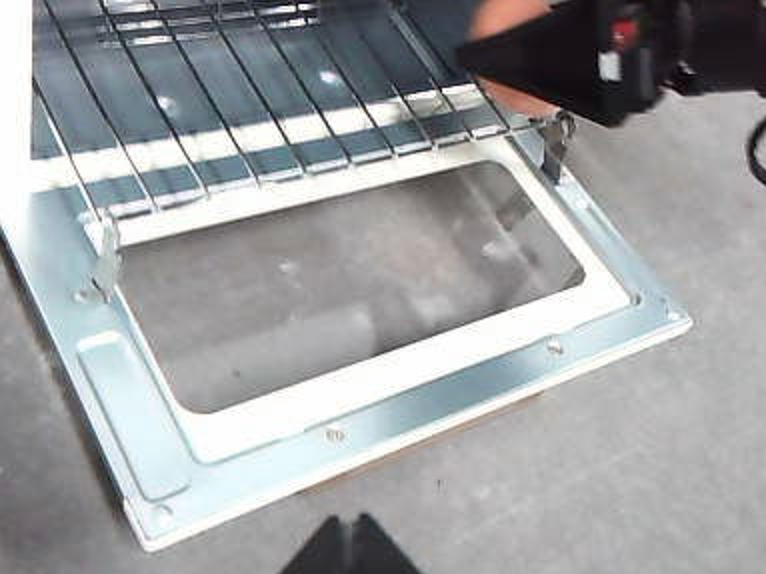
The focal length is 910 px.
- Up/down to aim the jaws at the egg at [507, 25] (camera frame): Up.
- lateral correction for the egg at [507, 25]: Right.
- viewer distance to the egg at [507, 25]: 0.41 metres.
